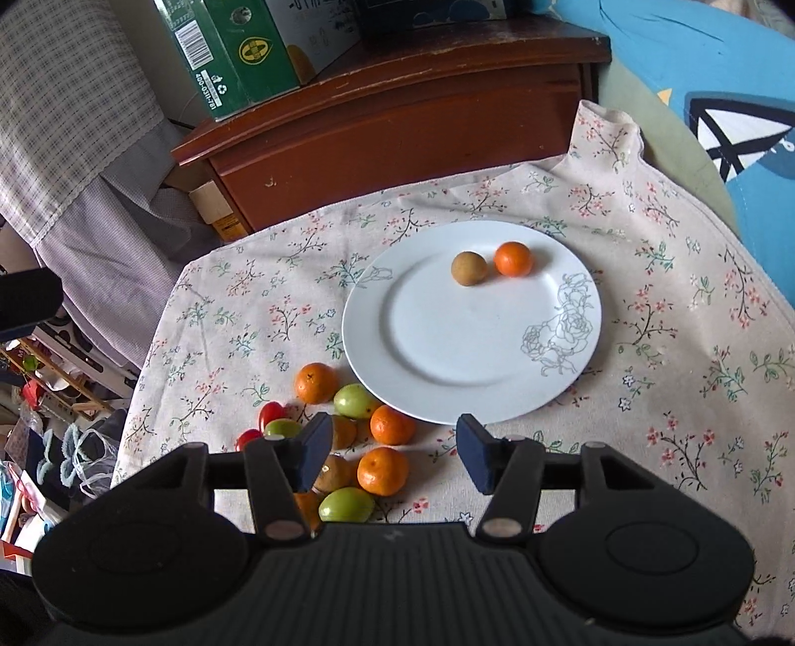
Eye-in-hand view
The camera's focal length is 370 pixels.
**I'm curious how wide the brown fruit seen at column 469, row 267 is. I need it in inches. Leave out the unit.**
1.2

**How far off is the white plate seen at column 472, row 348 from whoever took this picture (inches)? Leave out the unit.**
10.6

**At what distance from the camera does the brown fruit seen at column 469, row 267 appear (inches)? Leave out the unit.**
11.5

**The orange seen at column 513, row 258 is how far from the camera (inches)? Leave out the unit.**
11.0

